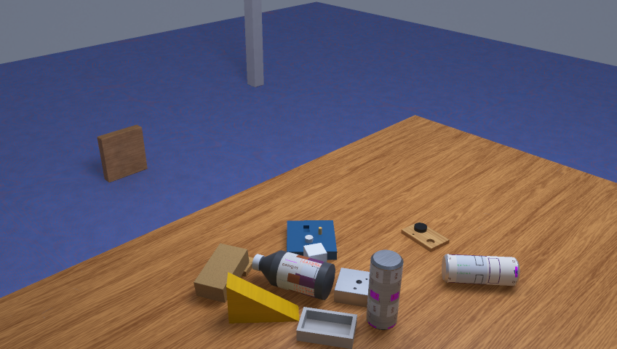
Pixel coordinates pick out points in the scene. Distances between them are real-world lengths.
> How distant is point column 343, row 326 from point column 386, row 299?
~10 centimetres
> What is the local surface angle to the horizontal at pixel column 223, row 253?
~9 deg
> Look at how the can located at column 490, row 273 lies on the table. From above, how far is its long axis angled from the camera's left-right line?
~4 deg
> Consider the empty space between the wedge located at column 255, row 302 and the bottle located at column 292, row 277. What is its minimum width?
~2 centimetres
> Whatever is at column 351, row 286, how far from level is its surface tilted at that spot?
~2 deg
